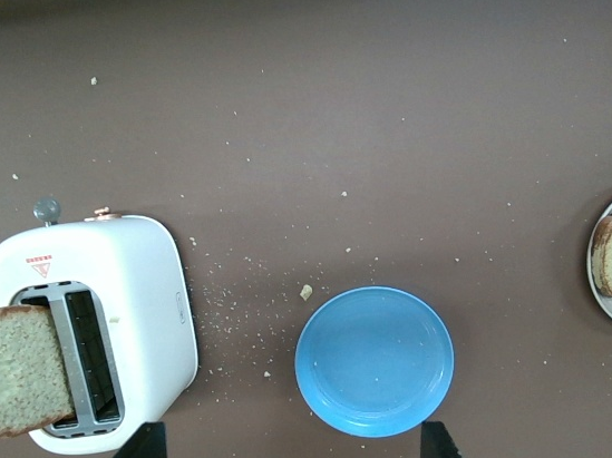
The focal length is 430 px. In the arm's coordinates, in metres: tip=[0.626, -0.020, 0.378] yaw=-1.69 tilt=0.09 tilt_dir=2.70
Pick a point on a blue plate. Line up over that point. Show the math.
Blue plate: pixel (375, 349)
Where the gripper would land: (323, 263)
Offset right in the image ≈ 0.065 m
Offset up in the image ≈ -0.111 m
Image right, in the arm's axes = (cos(yaw), sin(yaw)) = (cos(-1.69), sin(-1.69)) = (-0.119, -0.993)
Image up, in the arm's axes = (-sin(yaw), cos(yaw)) = (0.993, -0.119)
Move = offset right × image right + offset up × image up = 0.065 × (-0.119, -0.993) + (-0.111) × (0.993, -0.119) = (-0.118, -0.051) m
Goal = tip + move = (0.626, -0.020) + (-0.118, -0.051) = (0.508, -0.071) m
Distance to move = √((-0.118)² + (-0.051)²) = 0.129 m
Lined up before moving (within 0.02 m)? 0.129 ≥ 0.02, so no
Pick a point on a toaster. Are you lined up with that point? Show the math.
Toaster: pixel (107, 271)
Where the gripper would land: (323, 263)
Offset right in the image ≈ -0.190 m
Offset up in the image ≈ 0.023 m
Image right, in the arm's axes = (cos(yaw), sin(yaw)) = (cos(-1.69), sin(-1.69)) = (-0.119, -0.993)
Image up, in the arm's axes = (-sin(yaw), cos(yaw)) = (0.993, -0.119)
Move = offset right × image right + offset up × image up = -0.190 × (-0.119, -0.993) + 0.023 × (0.993, -0.119) = (0.045, 0.186) m
Goal = tip + move = (0.626, -0.020) + (0.045, 0.186) = (0.671, 0.166) m
Distance to move = √(0.045² + 0.186²) = 0.191 m
Lined up (within 0.02 m)? 0.191 ≥ 0.02, so no
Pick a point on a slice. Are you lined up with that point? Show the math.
Slice: pixel (15, 386)
Where the gripper would land: (323, 263)
Offset right in the image ≈ -0.253 m
Offset up in the image ≈ -0.066 m
Image right, in the arm's axes = (cos(yaw), sin(yaw)) = (cos(-1.69), sin(-1.69)) = (-0.119, -0.993)
Image up, in the arm's axes = (-sin(yaw), cos(yaw)) = (0.993, -0.119)
Move = offset right × image right + offset up × image up = -0.253 × (-0.119, -0.993) + (-0.066) × (0.993, -0.119) = (-0.035, 0.259) m
Goal = tip + move = (0.626, -0.020) + (-0.035, 0.259) = (0.591, 0.239) m
Distance to move = √((-0.035)² + 0.259²) = 0.261 m
Lined up (within 0.02 m)? 0.261 ≥ 0.02, so no
